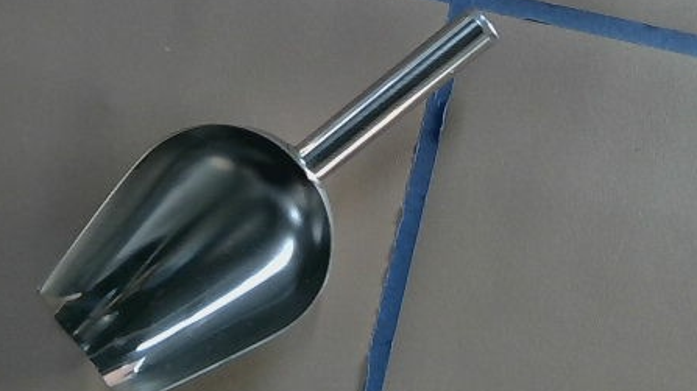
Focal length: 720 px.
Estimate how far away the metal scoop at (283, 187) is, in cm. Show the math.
Physical size ≈ 23.7 cm
Edge pixels: (82, 346), (491, 24)
Size in the image = sqrt((491 - 82)^2 + (346 - 24)^2) = 521 px
Distance from the camera = focal length * physical size / size in the image = 720 * 23.7 / 521 = 32.8 cm
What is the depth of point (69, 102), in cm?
35.6
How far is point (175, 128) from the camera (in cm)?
35.3
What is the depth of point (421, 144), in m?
0.346
